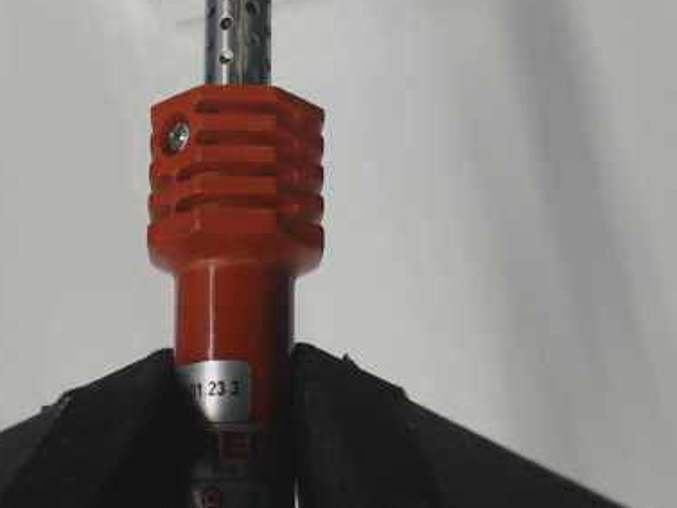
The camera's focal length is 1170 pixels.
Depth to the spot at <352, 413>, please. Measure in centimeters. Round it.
12 cm
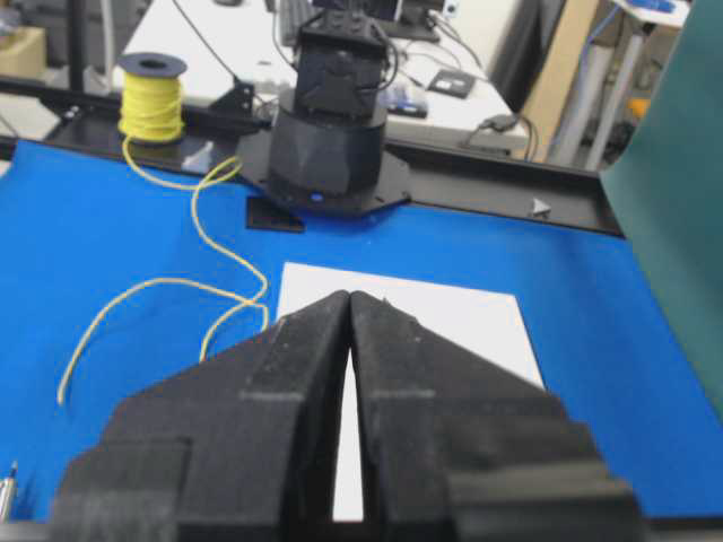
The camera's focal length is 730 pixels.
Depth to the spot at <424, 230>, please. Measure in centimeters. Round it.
77 cm
